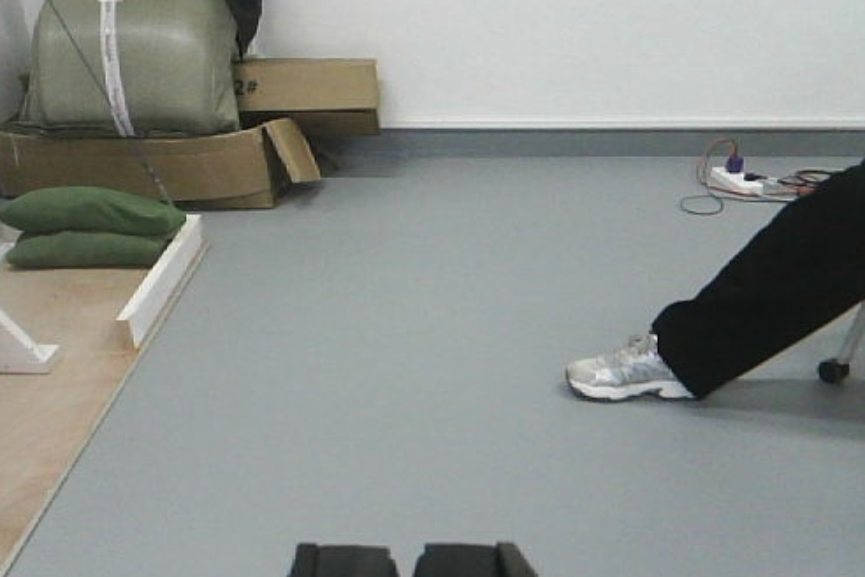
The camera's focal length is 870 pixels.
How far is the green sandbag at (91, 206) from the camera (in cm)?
231.3
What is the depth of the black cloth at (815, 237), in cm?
157.3
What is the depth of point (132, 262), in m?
2.363
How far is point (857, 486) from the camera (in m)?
1.575
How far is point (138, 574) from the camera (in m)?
1.400
